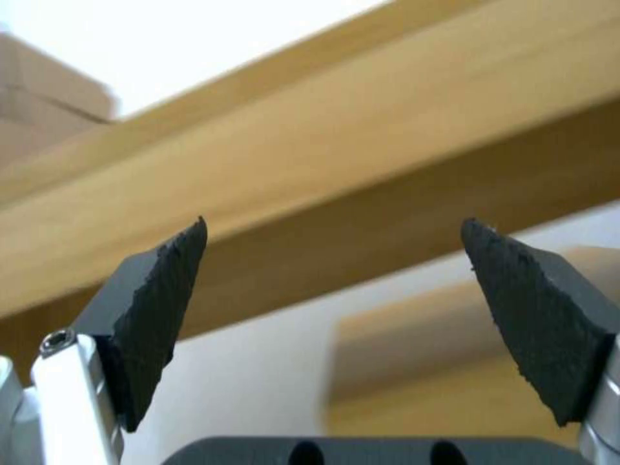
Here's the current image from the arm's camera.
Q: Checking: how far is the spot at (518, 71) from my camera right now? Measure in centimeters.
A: 23.4 cm from the camera.
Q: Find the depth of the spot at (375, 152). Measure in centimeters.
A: Estimated at 25.0 cm.
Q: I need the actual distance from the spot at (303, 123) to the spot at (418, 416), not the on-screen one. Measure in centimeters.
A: Somewhere around 31.7 cm.
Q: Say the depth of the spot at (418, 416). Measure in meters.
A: Depth: 0.400 m.
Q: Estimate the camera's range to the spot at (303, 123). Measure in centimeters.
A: The camera is 25.7 cm from the spot at (303, 123).
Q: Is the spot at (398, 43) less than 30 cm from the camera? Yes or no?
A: Yes
